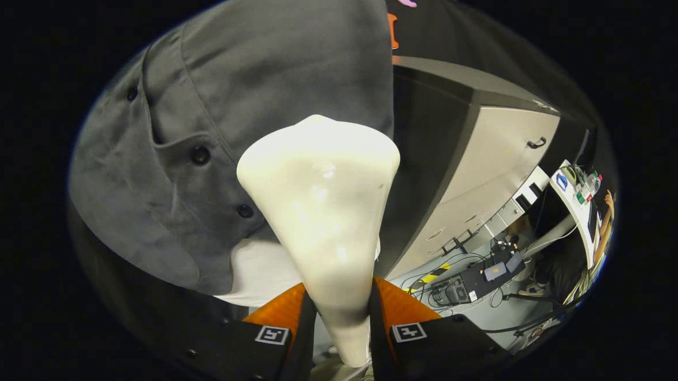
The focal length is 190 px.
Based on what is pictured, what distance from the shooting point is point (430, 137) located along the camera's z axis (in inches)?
6.51

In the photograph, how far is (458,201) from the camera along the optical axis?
252 millimetres

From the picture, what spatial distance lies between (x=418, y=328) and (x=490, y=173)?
0.266 meters

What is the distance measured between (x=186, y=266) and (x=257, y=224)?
0.399ft

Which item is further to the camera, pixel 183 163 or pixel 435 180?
pixel 435 180

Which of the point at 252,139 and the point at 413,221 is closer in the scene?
the point at 252,139

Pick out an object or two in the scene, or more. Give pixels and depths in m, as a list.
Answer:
- garment steamer [322, 220]: 0.113 m

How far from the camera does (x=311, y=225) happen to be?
0.370ft

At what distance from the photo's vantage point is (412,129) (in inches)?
7.26

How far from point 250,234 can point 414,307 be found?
180 millimetres

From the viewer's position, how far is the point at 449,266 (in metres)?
1.075

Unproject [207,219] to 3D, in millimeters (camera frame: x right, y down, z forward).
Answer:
(-126, 28, 148)

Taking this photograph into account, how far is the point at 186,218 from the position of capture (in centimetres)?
13.8

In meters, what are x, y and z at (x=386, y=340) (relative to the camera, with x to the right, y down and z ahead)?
(0.021, 0.076, 0.056)

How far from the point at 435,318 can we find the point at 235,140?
7.54 inches

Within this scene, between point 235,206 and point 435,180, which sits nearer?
point 235,206

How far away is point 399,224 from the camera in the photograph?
31.7 cm

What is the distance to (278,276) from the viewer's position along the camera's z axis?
10.03 inches
